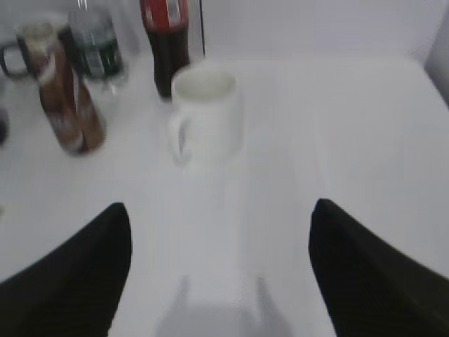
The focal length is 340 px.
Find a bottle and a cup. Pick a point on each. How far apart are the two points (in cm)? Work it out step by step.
Bottle: at (66, 101), depth ~ 39.0 cm
Cup: at (206, 123), depth ~ 38.8 cm
Gap across the image ~ 16.0 cm
Depth gap = 39.0 - 38.8 = 0.2 cm
Straight-line distance = sqrt(gap across the image**2 + depth gap**2) = sqrt(16.0**2 + 0.2**2) = 16.0 cm
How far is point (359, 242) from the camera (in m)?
0.089
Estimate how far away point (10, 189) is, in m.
0.415
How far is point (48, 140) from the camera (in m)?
0.470
